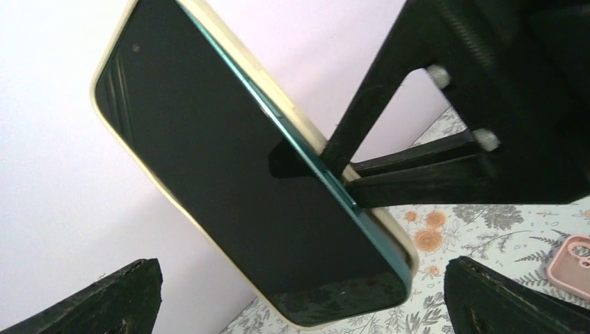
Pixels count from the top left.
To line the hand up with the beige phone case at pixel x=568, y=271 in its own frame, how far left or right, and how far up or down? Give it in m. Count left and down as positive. [-0.308, 0.182]
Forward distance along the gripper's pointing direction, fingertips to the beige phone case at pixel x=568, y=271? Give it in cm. 19.2
